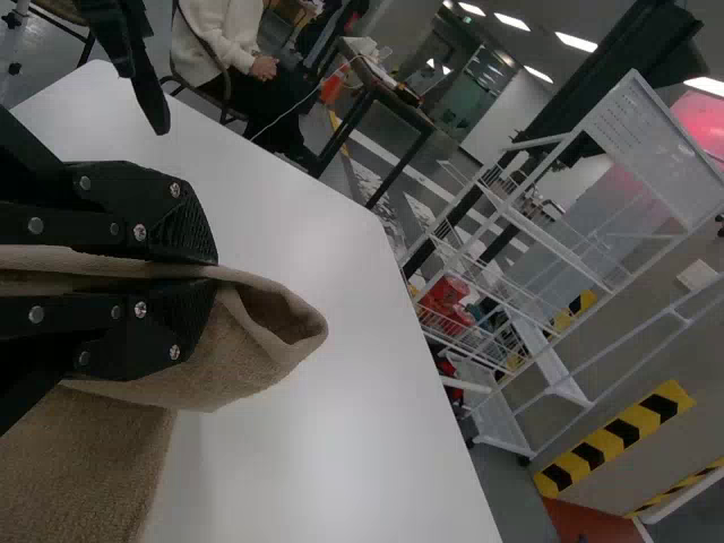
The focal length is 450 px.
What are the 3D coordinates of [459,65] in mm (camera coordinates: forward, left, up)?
(6880, -1439, 3171)

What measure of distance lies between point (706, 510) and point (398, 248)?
291.9 centimetres

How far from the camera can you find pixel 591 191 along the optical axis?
2625 millimetres

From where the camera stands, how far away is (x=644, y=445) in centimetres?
197.3

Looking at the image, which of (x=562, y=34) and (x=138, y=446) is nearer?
(x=138, y=446)

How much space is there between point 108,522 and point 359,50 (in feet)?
9.260

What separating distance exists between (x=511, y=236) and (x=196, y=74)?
1.733m

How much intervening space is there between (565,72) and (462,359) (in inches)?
234.86

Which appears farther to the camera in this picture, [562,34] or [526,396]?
[562,34]

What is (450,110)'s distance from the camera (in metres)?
7.367

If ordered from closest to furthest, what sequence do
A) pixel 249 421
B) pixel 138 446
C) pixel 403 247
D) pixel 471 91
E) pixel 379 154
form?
pixel 138 446 < pixel 249 421 < pixel 403 247 < pixel 379 154 < pixel 471 91

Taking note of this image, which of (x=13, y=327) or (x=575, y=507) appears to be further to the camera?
(x=575, y=507)

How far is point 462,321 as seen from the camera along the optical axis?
5.909ft

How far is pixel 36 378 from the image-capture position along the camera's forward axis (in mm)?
107

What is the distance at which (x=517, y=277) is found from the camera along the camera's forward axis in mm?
2771

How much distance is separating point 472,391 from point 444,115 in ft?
20.121

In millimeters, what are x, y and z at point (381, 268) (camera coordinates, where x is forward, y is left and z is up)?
(802, -26, 0)

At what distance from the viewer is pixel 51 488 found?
0.243 meters

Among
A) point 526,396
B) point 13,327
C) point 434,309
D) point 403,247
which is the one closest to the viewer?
point 13,327

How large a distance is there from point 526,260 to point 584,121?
1.554m

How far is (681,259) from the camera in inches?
78.64

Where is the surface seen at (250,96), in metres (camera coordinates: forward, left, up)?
(2.166, 0.568, 0.842)

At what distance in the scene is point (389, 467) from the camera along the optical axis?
44.0 cm
